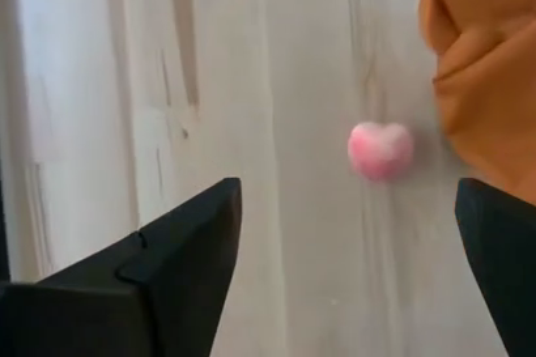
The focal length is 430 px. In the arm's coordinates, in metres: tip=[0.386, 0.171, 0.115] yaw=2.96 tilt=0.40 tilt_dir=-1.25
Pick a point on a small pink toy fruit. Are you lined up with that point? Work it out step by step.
Small pink toy fruit: at (382, 144)
Going straight down, the gripper lands at: (381, 164)
Error right in the picture ≈ 0.000 m
Error up in the picture ≈ 0.010 m
Picture right, in the arm's axes = (cos(yaw), sin(yaw)) = (cos(2.96), sin(2.96)) = (-0.984, 0.181)
Picture up, in the arm's axes = (-sin(yaw), cos(yaw)) = (-0.181, -0.984)
Move = error right × picture right + error up × picture up = 0.000 × (-0.984, 0.181) + 0.010 × (-0.181, -0.984) = (-0.002, -0.010) m
Target = tip + move = (0.386, 0.171) + (-0.002, -0.010) = (0.384, 0.161) m
Length of the move = √((-0.002)² + (-0.010)²) = 0.010 m
Lined up (within 0.02 m)? 0.010 < 0.02, so yes
